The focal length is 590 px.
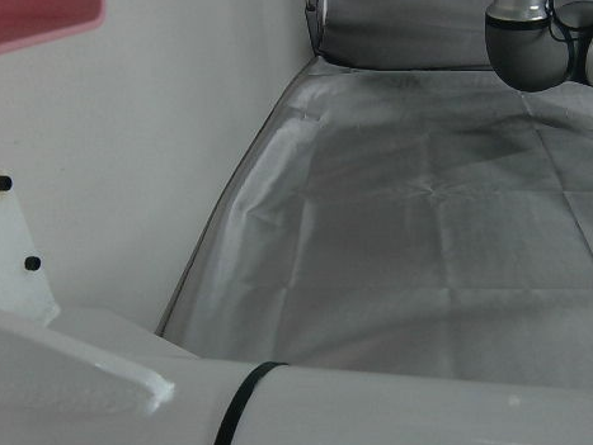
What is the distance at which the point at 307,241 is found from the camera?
2.410 ft

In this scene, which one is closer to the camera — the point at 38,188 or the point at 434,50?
the point at 38,188

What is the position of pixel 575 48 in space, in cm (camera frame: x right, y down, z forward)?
(40.8, -25.5, 82.4)

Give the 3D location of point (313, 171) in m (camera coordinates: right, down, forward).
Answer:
(0.025, -0.075, 0.869)

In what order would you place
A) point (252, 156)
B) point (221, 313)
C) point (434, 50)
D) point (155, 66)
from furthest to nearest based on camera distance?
point (434, 50), point (252, 156), point (221, 313), point (155, 66)

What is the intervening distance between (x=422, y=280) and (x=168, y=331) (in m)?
0.283

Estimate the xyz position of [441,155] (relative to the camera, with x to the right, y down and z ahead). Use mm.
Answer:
(226, -105, 901)

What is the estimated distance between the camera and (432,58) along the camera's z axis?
1.218 metres

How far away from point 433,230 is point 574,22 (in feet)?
1.279

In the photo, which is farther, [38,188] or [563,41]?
[563,41]

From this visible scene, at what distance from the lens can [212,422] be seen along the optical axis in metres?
0.237

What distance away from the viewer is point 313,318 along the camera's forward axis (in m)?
0.625

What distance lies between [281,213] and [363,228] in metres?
0.111

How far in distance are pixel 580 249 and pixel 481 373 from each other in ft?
0.819

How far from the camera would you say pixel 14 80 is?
15.64 inches

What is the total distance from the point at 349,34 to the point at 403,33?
4.49 inches

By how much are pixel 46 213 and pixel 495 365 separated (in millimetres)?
417

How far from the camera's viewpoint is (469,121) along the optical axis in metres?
0.998

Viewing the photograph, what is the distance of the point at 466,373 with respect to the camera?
0.552 meters

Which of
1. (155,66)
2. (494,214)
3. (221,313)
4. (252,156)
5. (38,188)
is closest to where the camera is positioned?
(38,188)

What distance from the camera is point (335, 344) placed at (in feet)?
1.951

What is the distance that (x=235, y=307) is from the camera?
64.3 cm

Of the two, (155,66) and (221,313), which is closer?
(155,66)
